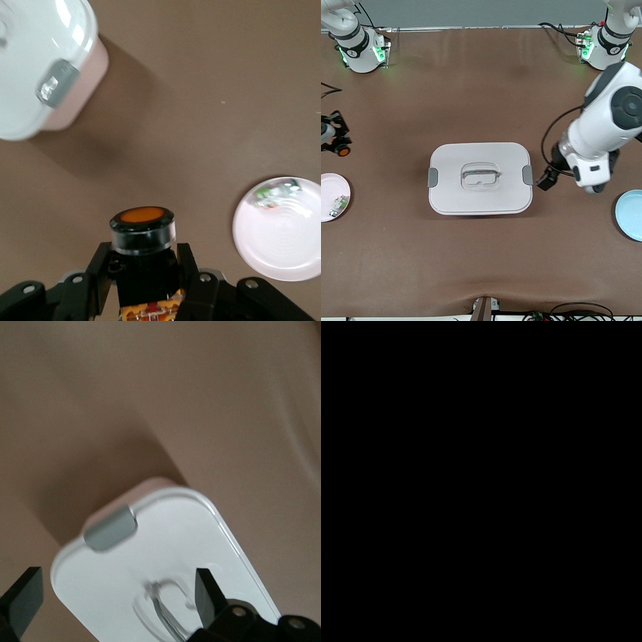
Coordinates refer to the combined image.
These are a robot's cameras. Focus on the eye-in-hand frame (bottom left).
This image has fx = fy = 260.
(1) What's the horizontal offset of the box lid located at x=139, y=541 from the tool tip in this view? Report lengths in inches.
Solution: 0.6 in to the right.
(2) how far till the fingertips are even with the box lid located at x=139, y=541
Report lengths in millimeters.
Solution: 150 mm.
